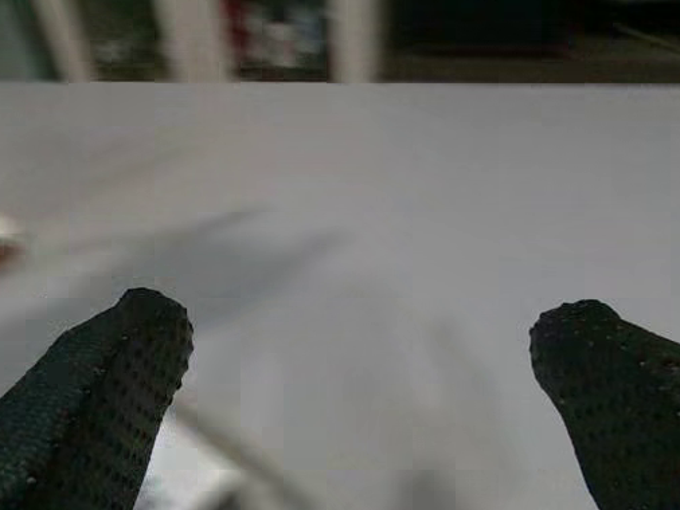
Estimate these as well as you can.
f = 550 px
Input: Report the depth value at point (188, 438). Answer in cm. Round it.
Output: 19
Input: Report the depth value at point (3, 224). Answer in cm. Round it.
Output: 33
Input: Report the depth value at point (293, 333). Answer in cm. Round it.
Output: 24
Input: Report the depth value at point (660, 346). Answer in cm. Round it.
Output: 8
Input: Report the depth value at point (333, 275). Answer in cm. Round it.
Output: 27
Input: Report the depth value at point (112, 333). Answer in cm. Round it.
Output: 8
